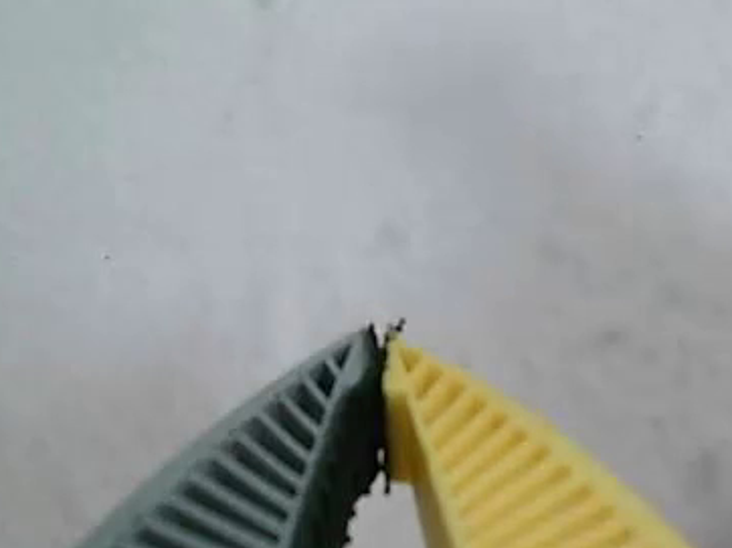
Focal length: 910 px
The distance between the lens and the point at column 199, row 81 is 28cm.
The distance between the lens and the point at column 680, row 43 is 26cm.
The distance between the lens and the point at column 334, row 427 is 12cm.
